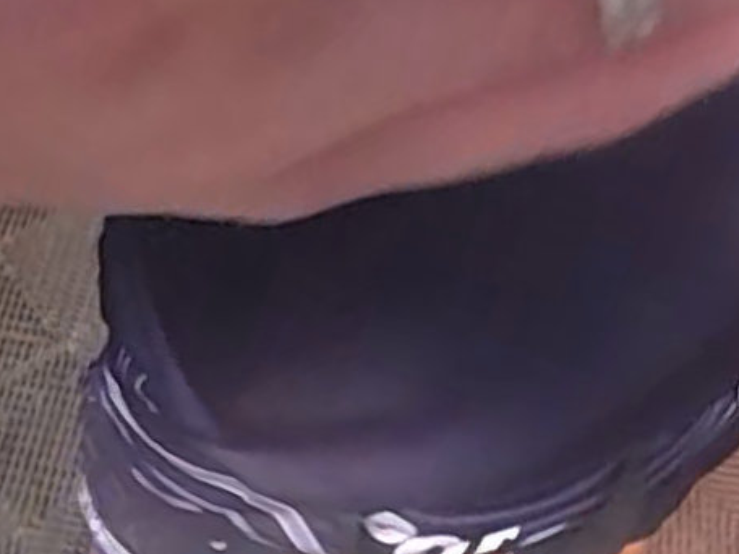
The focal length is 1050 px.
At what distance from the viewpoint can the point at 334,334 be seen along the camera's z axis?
388 mm

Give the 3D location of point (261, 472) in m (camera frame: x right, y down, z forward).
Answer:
(-0.050, 0.089, 0.474)

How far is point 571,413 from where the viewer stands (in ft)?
1.344

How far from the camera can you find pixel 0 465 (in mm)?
1361

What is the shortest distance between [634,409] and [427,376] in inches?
3.11

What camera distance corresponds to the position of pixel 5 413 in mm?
1390

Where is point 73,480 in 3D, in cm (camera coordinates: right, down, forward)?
(-39.8, 27.4, 137.1)

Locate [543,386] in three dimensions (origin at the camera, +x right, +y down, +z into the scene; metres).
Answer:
(0.064, 0.041, 0.401)

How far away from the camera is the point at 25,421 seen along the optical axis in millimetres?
1393

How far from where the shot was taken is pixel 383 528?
0.534m

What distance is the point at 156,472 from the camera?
1.868 ft

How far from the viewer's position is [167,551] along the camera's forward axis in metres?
0.644

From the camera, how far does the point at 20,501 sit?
134.5 centimetres
